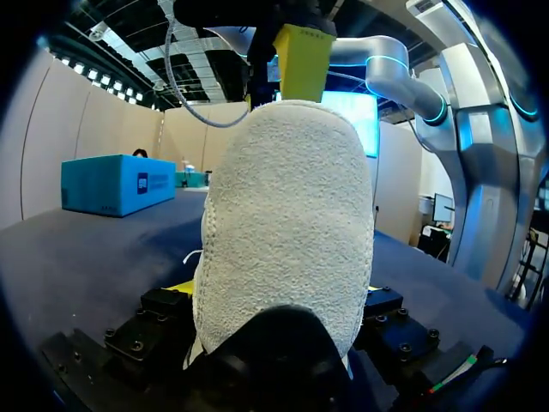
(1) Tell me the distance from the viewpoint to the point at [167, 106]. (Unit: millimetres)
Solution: 4380
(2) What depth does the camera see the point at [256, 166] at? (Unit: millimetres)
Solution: 43
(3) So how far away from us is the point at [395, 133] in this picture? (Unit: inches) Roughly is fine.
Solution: 78
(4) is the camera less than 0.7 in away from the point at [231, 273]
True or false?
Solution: False.
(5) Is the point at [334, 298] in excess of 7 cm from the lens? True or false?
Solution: False.
